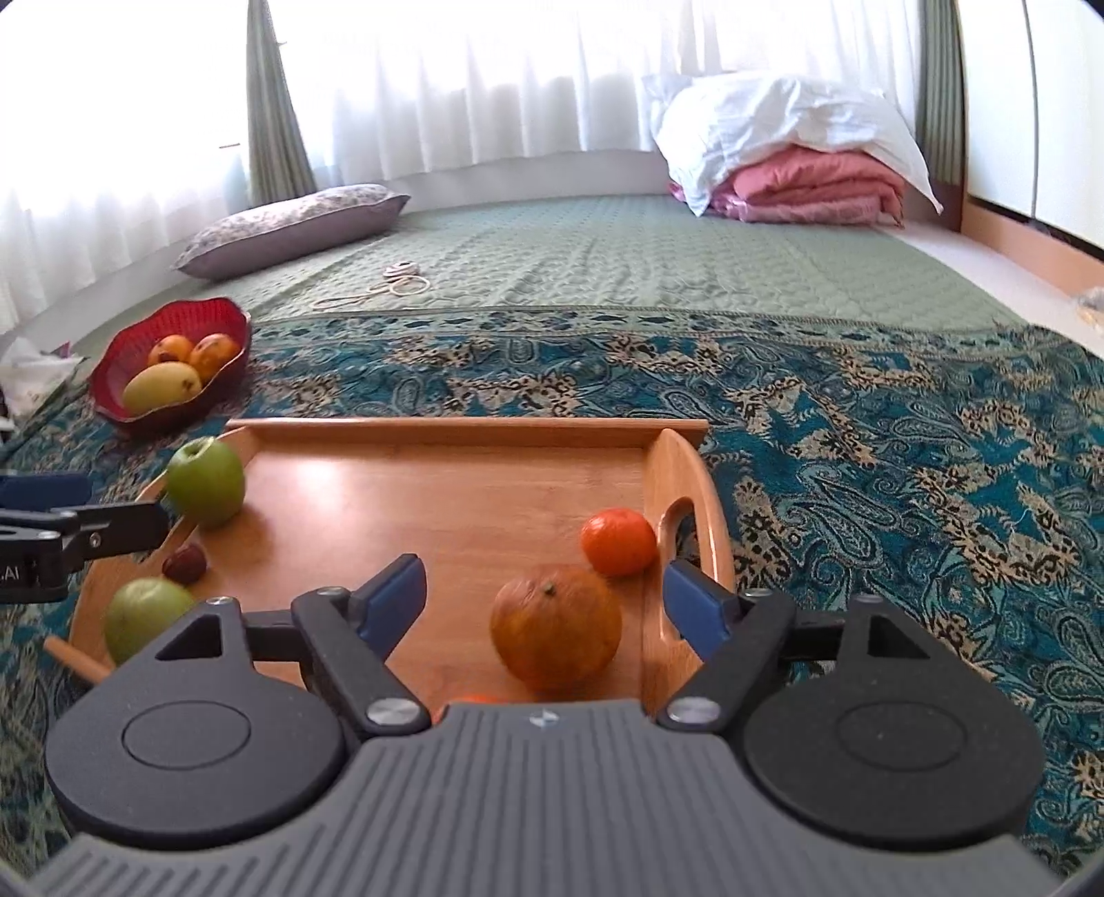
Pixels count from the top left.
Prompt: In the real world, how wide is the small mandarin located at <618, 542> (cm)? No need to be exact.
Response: That'd be about 4 cm.

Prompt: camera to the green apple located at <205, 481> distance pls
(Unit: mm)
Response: 274 mm, roughly.

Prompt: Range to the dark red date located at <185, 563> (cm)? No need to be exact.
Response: 25 cm from the camera.

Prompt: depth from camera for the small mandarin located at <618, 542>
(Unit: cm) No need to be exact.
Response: It's 24 cm away.

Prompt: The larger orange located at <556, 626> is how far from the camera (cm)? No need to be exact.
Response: The camera is 18 cm from the larger orange located at <556, 626>.

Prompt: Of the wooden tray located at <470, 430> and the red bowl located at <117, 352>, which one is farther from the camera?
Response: the red bowl

